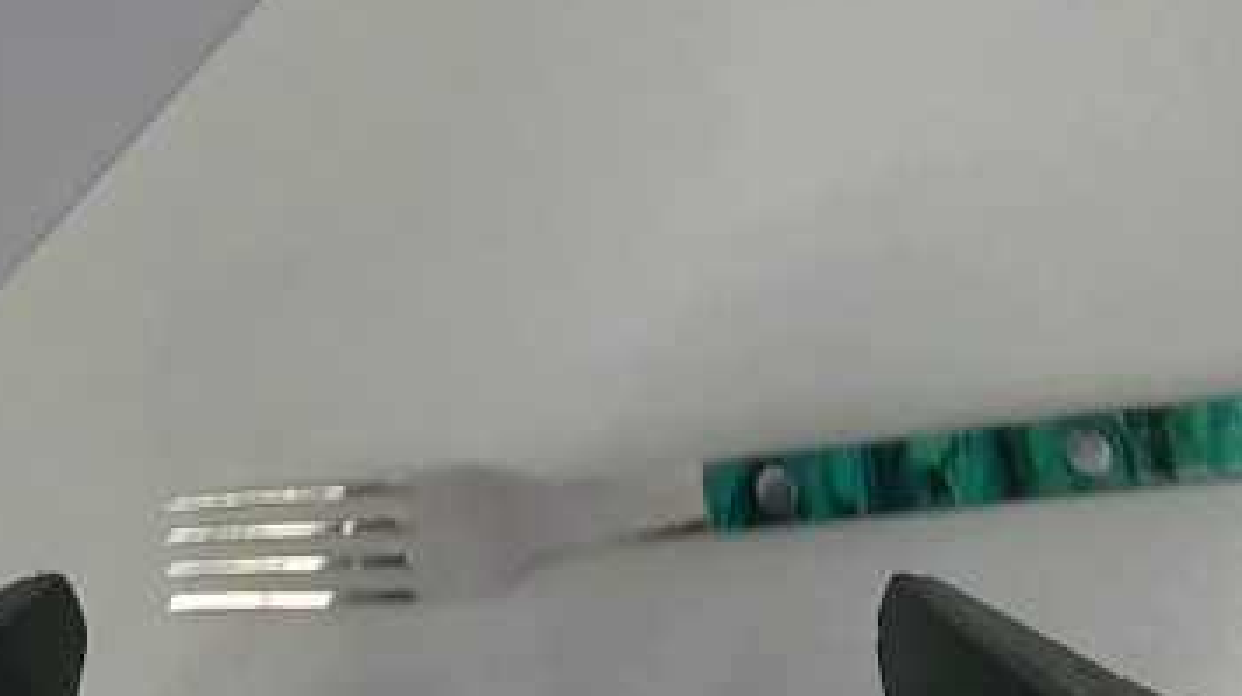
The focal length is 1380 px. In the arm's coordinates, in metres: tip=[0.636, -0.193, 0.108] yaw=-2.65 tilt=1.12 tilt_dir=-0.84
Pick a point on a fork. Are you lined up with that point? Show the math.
Fork: at (460, 526)
Spot straight below the gripper: (660, 672)
Error right in the picture ≈ -0.035 m
Error up in the picture ≈ 0.027 m
Picture right, in the arm's axes = (cos(yaw), sin(yaw)) = (cos(-2.65), sin(-2.65)) = (-0.882, -0.472)
Picture up, in the arm's axes = (-sin(yaw), cos(yaw)) = (0.472, -0.882)
Move = error right × picture right + error up × picture up = -0.035 × (-0.882, -0.472) + 0.027 × (0.472, -0.882) = (0.044, -0.007) m
Goal = tip + move = (0.636, -0.193) + (0.044, -0.007) = (0.680, -0.200) m
Distance to move = √(0.044² + (-0.007)²) = 0.045 m
Lined up (within 0.02 m)? 0.045 ≥ 0.02, so no
